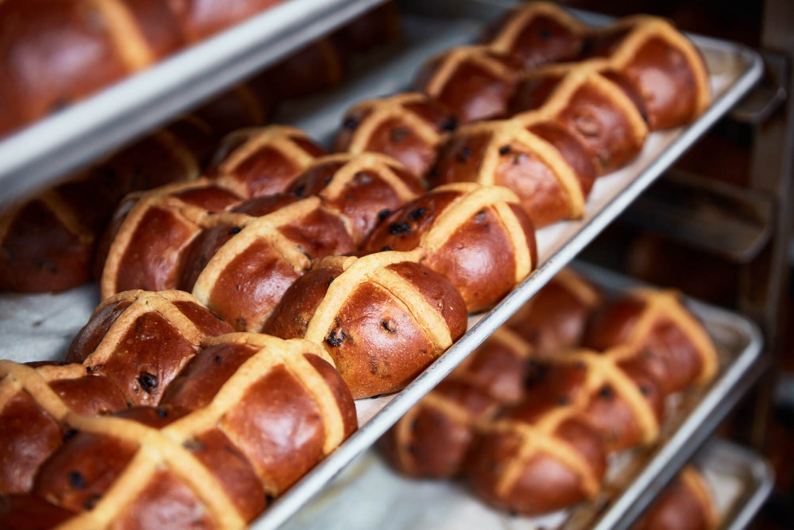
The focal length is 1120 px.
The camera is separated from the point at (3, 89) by 386 mm.
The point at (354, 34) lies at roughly 680 mm from the camera.
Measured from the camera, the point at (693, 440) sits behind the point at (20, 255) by 106 mm.
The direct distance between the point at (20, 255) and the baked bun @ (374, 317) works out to 179 mm.
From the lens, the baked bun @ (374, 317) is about 468 mm away.
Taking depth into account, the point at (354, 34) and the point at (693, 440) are 312 mm apart.
